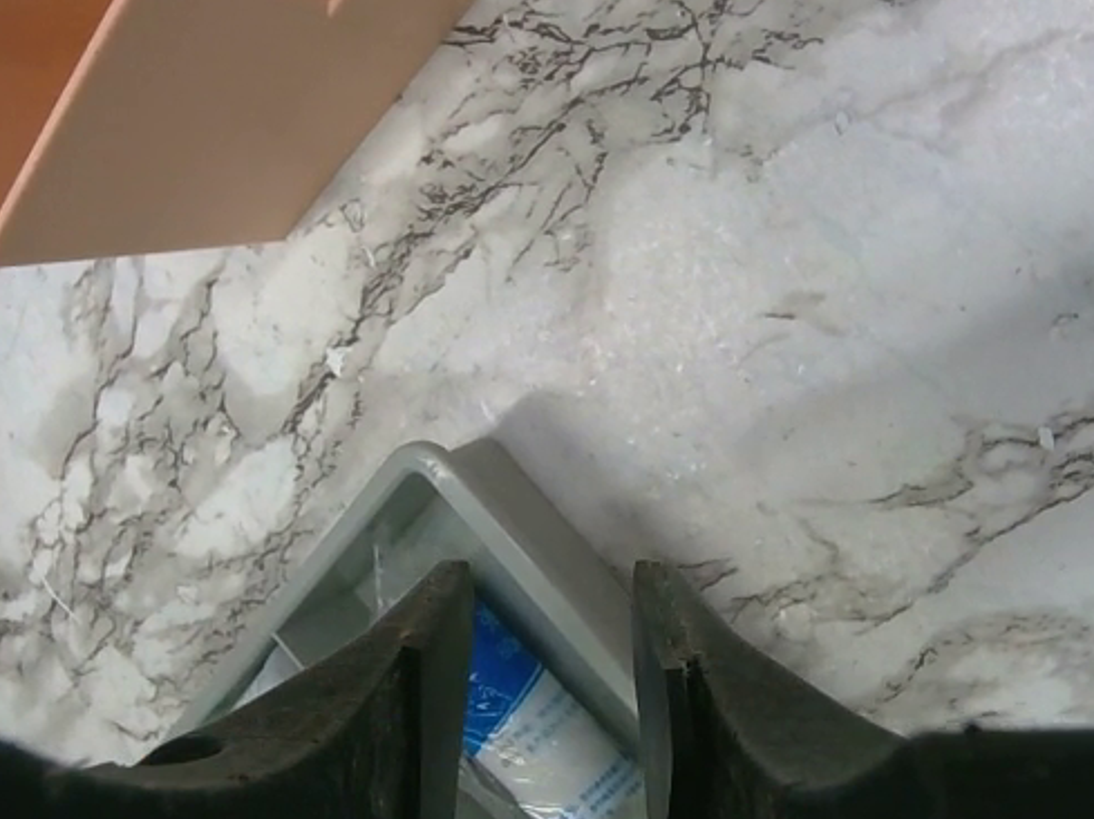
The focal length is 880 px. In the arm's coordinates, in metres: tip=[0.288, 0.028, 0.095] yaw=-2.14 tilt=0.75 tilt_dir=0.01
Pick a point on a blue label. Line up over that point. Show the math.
Blue label: at (506, 670)
Spot straight below the gripper: (708, 462)
Offset right in the image ≈ -0.048 m
Offset up in the image ≈ -0.059 m
Image right, in the arm's axes = (cos(yaw), sin(yaw)) = (cos(-2.14), sin(-2.14)) = (-0.539, -0.842)
Image up, in the arm's axes = (-sin(yaw), cos(yaw)) = (0.842, -0.539)
Move = offset right * image right + offset up * image up = -0.048 * (-0.539, -0.842) + (-0.059) * (0.842, -0.539) = (-0.024, 0.072) m
Target = tip + move = (0.288, 0.028) + (-0.024, 0.072) = (0.264, 0.100) m
Distance to move = sqrt((-0.024)^2 + 0.072^2) = 0.076 m
Lined up before the move (within 0.02 m)? 0.076 >= 0.02, so no
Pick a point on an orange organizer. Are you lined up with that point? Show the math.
Orange organizer: at (92, 88)
Spot straight below the gripper: (708, 462)
Offset right in the image ≈ -0.089 m
Offset up in the image ≈ 0.080 m
Image right, in the arm's axes = (cos(yaw), sin(yaw)) = (cos(-2.14), sin(-2.14)) = (-0.539, -0.842)
Image up, in the arm's axes = (-sin(yaw), cos(yaw)) = (0.842, -0.539)
Move = offset right * image right + offset up * image up = -0.089 * (-0.539, -0.842) + 0.080 * (0.842, -0.539) = (0.115, 0.032) m
Target = tip + move = (0.288, 0.028) + (0.115, 0.032) = (0.403, 0.060) m
Distance to move = sqrt(0.115^2 + 0.032^2) = 0.119 m
Lined up (within 0.02 m)? 0.119 >= 0.02, so no
